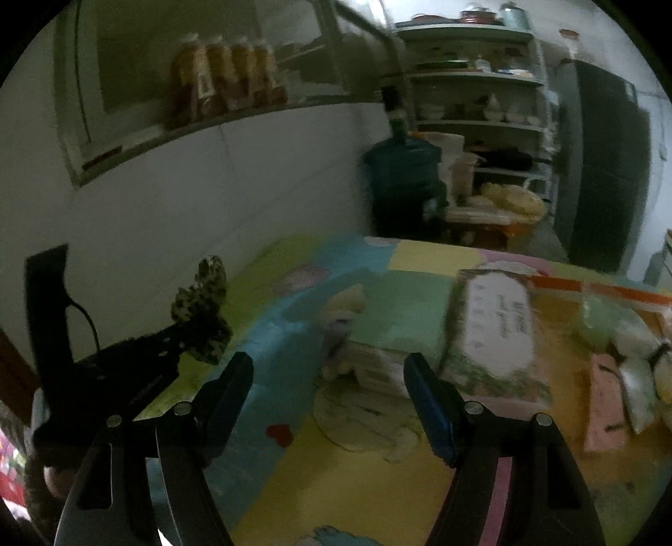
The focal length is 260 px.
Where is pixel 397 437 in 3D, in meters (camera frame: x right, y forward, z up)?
(0.051, 0.168, -0.115)

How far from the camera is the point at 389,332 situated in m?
0.175

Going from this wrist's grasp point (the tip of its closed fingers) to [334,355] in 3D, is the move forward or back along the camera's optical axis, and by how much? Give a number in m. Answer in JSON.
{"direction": "forward", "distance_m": 0.069}

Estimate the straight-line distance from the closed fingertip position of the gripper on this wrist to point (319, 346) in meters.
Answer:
0.139

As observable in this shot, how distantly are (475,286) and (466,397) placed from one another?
10.7cm

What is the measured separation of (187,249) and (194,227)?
3.6 centimetres

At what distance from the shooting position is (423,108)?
54.19 inches

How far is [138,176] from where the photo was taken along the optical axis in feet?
0.820

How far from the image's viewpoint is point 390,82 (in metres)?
1.330

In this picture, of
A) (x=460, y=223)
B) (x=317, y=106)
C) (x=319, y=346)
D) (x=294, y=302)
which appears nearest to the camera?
(x=319, y=346)

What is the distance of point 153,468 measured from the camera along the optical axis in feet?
0.554

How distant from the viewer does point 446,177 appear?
3.488 feet

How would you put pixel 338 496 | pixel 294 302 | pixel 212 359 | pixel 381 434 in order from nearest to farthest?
pixel 338 496 < pixel 381 434 < pixel 212 359 < pixel 294 302

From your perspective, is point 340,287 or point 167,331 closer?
point 167,331

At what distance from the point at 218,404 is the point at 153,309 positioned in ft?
1.017

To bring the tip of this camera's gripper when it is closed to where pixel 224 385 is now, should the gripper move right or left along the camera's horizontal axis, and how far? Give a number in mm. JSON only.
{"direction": "left", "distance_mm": 41}

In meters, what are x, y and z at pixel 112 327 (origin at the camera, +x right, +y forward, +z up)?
(-0.284, 0.245, -0.054)

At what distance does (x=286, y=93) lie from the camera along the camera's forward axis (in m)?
0.454

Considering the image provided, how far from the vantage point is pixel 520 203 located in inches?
33.44

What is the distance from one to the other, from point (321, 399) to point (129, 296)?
27.8 centimetres

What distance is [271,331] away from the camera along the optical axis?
11.85 inches

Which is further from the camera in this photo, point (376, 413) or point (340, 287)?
point (340, 287)

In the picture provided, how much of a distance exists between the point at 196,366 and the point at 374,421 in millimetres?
221

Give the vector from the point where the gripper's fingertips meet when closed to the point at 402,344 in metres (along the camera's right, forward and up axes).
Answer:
(0.046, 0.035, -0.002)

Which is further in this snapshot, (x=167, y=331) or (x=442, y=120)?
(x=442, y=120)

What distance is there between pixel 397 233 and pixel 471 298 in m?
0.810

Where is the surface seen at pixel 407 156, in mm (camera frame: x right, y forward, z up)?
(259, 770, 442)
